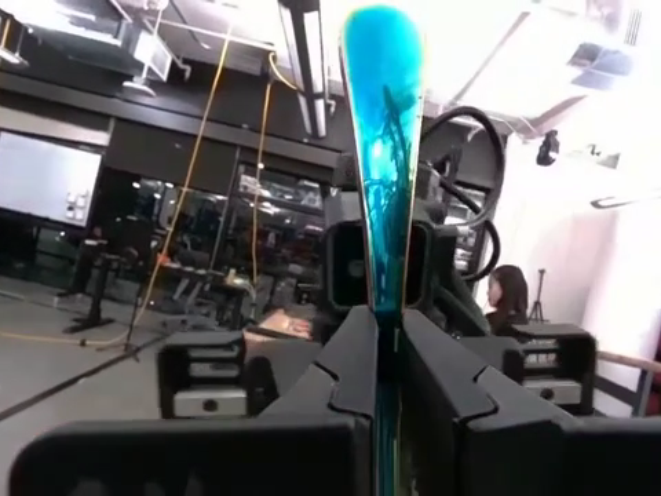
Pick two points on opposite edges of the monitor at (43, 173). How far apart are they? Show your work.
True size ≈ 79.4 cm
Opposite edges: (34, 215), (50, 143)
Size in pixels = √((50 − 34)² + (215 − 143)²) = 74 px
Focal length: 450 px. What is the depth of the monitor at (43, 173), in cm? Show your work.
Distance from the camera = focal length × true size ÷ size in pixels = 450 × 79.4 ÷ 74 = 482.8 cm
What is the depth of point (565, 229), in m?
4.66
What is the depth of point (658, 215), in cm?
392.1
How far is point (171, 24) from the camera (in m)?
4.35
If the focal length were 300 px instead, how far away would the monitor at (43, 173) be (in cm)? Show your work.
Distance from the camera = focal length × true size ÷ size in pixels = 300 × 79.4 ÷ 74 = 321.9 cm
